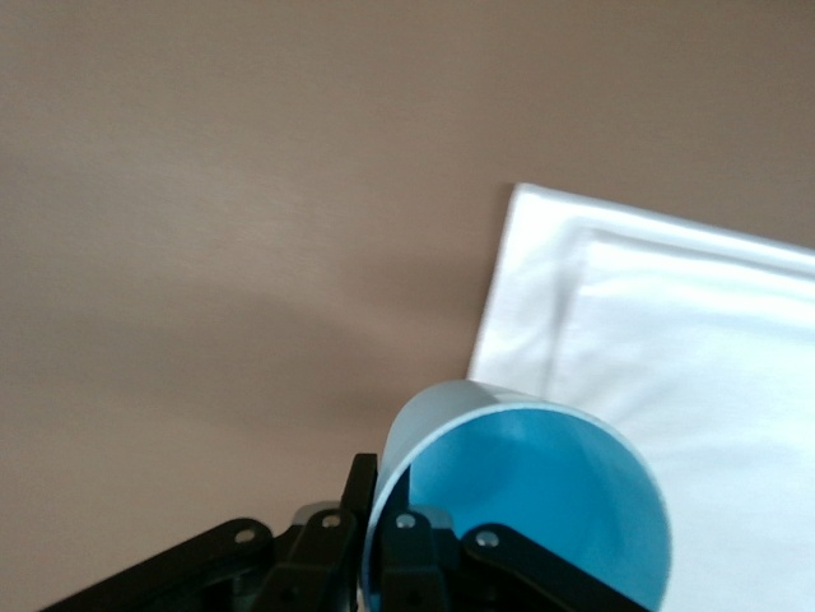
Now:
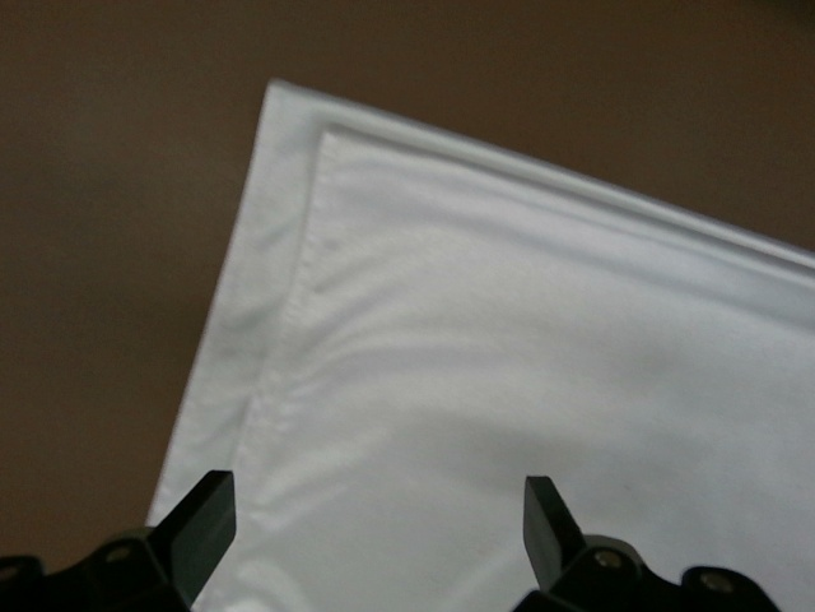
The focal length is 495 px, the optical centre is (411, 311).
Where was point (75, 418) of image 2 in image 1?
hidden
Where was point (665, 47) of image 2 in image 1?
out of view
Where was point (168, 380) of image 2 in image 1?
hidden
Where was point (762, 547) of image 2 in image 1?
out of view
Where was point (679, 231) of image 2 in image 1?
out of view
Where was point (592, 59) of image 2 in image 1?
out of view
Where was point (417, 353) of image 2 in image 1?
[669, 458]
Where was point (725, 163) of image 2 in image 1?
out of view
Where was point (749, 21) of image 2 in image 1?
out of view
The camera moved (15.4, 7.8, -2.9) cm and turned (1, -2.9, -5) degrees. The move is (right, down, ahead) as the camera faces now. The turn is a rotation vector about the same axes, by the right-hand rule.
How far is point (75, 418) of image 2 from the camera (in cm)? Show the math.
In image 1: hidden, so can't triangulate
Estimated depth ≈ 31.9 cm
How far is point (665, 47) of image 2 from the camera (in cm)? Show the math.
In image 1: out of view, so can't triangulate
Estimated depth ≈ 29.0 cm
